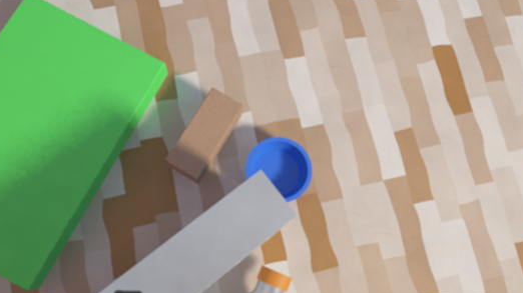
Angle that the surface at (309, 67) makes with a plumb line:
90 deg
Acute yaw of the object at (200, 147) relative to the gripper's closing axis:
60 deg
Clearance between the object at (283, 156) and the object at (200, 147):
0.03 metres
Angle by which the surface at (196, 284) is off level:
0 deg
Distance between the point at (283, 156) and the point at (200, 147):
0.09 metres
